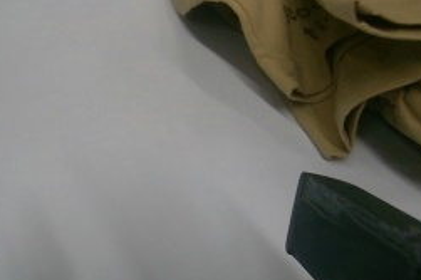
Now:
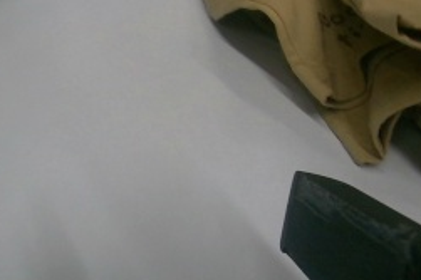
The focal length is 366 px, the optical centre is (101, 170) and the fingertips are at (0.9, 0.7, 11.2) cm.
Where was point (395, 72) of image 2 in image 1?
[358, 63]
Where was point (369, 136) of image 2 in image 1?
[336, 129]
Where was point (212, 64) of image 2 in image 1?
[179, 60]
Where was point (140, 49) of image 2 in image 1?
[106, 45]
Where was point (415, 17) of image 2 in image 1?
[374, 4]
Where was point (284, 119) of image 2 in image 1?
[251, 114]
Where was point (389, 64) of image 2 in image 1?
[353, 55]
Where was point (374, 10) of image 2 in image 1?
out of view
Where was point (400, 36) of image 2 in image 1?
[358, 22]
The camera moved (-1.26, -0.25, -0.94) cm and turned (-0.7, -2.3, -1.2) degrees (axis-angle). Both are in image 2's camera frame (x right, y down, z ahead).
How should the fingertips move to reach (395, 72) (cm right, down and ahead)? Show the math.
In image 1: (358, 63)
Lens distortion: small
Corrected for the turn = (358, 63) rotated by (0.7, 2.3, 1.2) degrees = (384, 61)
Shift in x = 384 - 395 = -11 px
Pixels from centre = 384 - 101 = 283 px
Depth = (focal length * move right - pixels from centre * move ahead) / shift = (366 * (-1.26) - 283 * (-0.94)) / (-11) = (-461.16 - (-266.02)) / (-11) = -195.14 / (-11) = 17.7 cm
Right of the camera ~ 14.4 cm
Down from the camera ~ -4.8 cm
Offset = (right, down, depth) - fingertips = (14.4, -4.8, 17.7) - (0.9, 0.7, 11.2) = (13.5, -5.5, 6.5) cm
Between the fingers? no
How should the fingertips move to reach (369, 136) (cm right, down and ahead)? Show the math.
In image 1: (336, 129)
Lens distortion: small, but there's too little parallax to triangulate reliably
Depth ~ 18.4 cm
Right of the camera = (x - centre x) * depth / focal length = (369 - 101) * 18.4 / 366 = 13.5 cm
Down from the camera = (y - centre y) * depth / focal length = (136 - 170) * 18.4 / 366 = -1.7 cm
Offset = (right, down, depth) - fingertips = (13.5, -1.7, 18.4) - (0.9, 0.7, 11.2) = (12.6, -2.4, 7.2) cm
Between the fingers? no
